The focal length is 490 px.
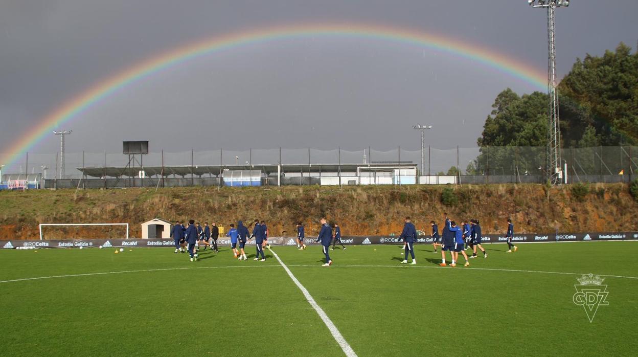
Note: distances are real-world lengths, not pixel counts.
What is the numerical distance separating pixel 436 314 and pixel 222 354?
15.3ft

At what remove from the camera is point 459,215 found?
5312 centimetres

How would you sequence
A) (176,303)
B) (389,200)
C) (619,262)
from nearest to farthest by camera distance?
(176,303) < (619,262) < (389,200)

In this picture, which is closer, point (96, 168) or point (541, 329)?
point (541, 329)

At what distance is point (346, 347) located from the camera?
298 inches

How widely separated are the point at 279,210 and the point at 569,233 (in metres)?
28.1

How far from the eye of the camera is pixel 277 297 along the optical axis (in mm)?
12055

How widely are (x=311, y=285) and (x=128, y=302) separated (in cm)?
497

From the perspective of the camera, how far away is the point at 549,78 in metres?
44.3

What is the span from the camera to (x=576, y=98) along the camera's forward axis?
241ft

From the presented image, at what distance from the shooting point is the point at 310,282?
14883 millimetres

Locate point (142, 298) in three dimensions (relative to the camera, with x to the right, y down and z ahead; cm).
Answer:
(-430, 293, 1195)

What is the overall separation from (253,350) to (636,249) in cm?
2929

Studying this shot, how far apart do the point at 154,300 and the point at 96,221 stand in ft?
145

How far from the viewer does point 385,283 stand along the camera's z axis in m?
14.6

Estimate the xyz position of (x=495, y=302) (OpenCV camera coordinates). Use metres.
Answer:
(4.07, 2.85, 11.30)

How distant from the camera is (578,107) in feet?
246

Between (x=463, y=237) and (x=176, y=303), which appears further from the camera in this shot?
(x=463, y=237)

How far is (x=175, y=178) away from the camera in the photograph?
198ft

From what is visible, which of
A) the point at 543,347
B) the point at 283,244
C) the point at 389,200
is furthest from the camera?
the point at 389,200

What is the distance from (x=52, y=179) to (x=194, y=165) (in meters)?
16.9

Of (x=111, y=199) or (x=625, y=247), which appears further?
(x=111, y=199)

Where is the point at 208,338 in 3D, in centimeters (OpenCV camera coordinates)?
(-182, 263, 807)
